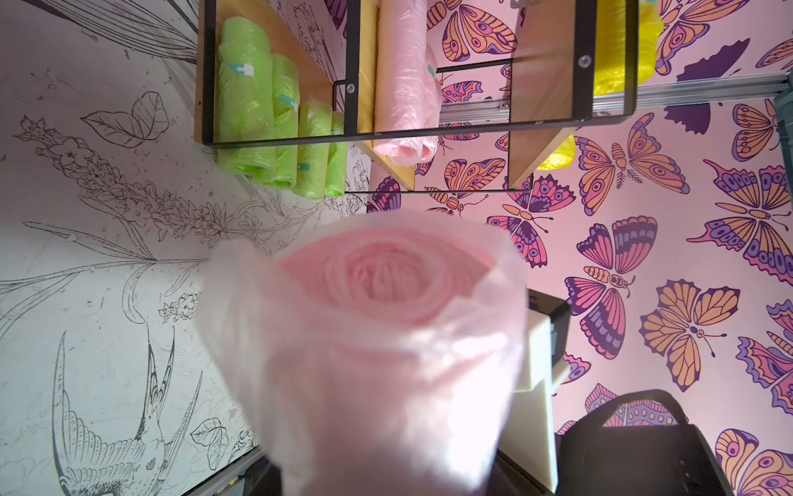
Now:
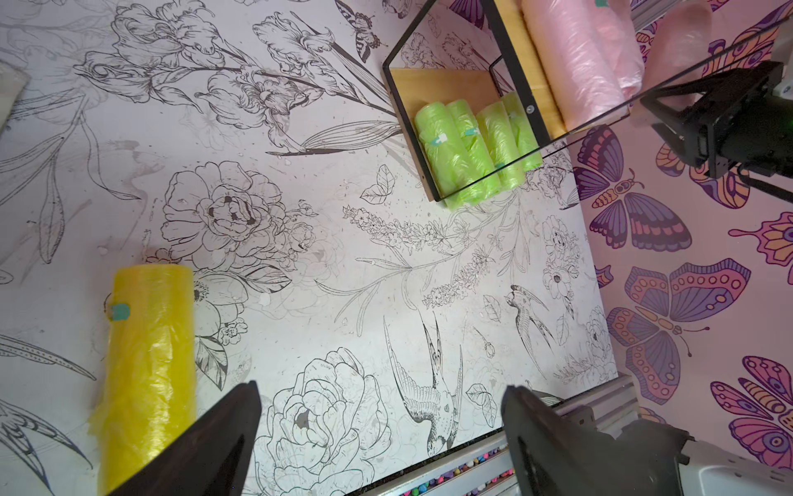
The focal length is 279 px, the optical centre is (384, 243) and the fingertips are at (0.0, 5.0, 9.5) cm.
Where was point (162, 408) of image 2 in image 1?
out of view
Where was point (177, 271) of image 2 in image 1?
out of view
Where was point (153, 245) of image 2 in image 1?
out of view
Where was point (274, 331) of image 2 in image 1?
out of view
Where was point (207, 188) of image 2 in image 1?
out of view
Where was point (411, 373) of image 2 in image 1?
[97, 425]
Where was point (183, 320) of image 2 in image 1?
out of view
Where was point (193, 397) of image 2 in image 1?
out of view
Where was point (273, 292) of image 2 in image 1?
out of view
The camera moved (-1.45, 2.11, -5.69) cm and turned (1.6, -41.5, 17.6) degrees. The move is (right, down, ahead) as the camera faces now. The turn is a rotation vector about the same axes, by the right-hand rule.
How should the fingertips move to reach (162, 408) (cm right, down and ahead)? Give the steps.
Match in image 1: out of view, so can't triangulate
Estimated depth ≈ 18.4 cm
Right of the camera ≈ -14.6 cm
Down from the camera ≈ 10.3 cm
Offset = (right, down, depth) − fingertips = (-14.6, 10.3, 18.4) − (0.0, 5.0, 9.5) = (-14.6, 5.3, 8.9) cm
Is that point where the fingertips would close? no
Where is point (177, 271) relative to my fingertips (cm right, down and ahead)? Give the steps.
Match in image 1: out of view, so can't triangulate
Estimated depth ≈ 20.9 cm
Right of the camera = (x − centre x) × depth ÷ focal length = (177 − 384) × 20.9 ÷ 279 = -15.5 cm
Down from the camera = (y − centre y) × depth ÷ focal length = (271 − 243) × 20.9 ÷ 279 = 2.1 cm
Offset = (right, down, depth) − fingertips = (-15.5, 2.1, 20.9) − (0.0, 5.0, 9.5) = (-15.5, -2.9, 11.4) cm
Is that point where the fingertips would close? no
